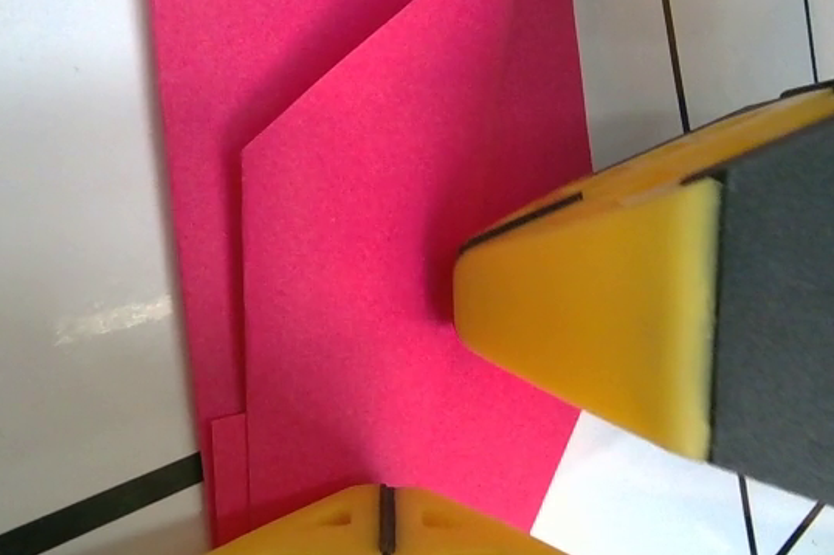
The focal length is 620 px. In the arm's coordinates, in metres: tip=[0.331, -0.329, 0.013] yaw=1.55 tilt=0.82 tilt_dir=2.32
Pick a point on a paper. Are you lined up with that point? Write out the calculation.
Paper: pixel (369, 81)
Where the gripper would land if lowered straight down: (370, 512)
Error right in the image: about -0.002 m
Error up in the image: about 0.069 m
Image right, in the arm's axes = (cos(yaw), sin(yaw)) = (cos(1.55), sin(1.55)) = (0.021, 1.000)
Image up, in the arm's axes = (-sin(yaw), cos(yaw)) = (-1.000, 0.021)
Move = error right * image right + error up * image up = -0.002 * (0.021, 1.000) + 0.069 * (-1.000, 0.021) = (-0.069, -0.001) m
Goal = tip + move = (0.331, -0.329) + (-0.069, -0.001) = (0.262, -0.330) m
Length of the move = sqrt((-0.069)^2 + (-0.001)^2) = 0.069 m
Lined up (within 0.02 m)? 0.069 >= 0.02, so no
